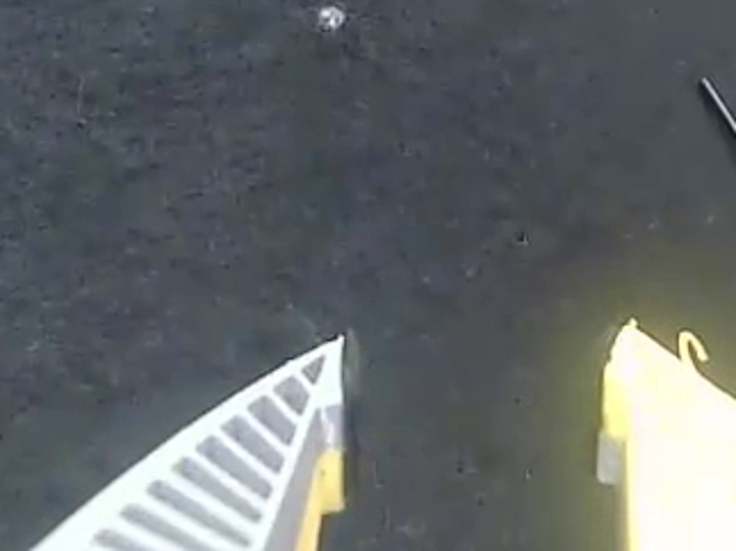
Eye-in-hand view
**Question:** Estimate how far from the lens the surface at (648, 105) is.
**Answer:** It's 0.266 m away.

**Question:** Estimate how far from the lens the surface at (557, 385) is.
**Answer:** It's 0.223 m away.

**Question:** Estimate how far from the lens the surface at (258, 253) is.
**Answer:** It's 0.208 m away.

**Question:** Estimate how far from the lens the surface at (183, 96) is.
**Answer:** It's 0.214 m away.

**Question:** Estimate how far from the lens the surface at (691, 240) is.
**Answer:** It's 0.254 m away.

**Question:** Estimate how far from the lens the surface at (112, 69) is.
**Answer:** It's 0.211 m away.

